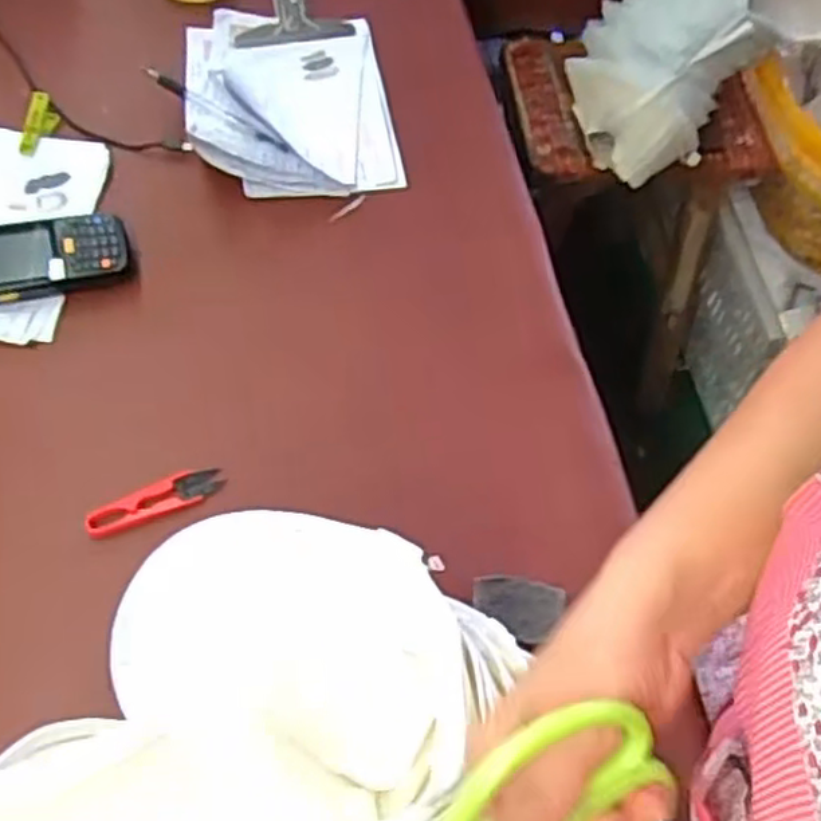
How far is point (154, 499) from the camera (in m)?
0.665
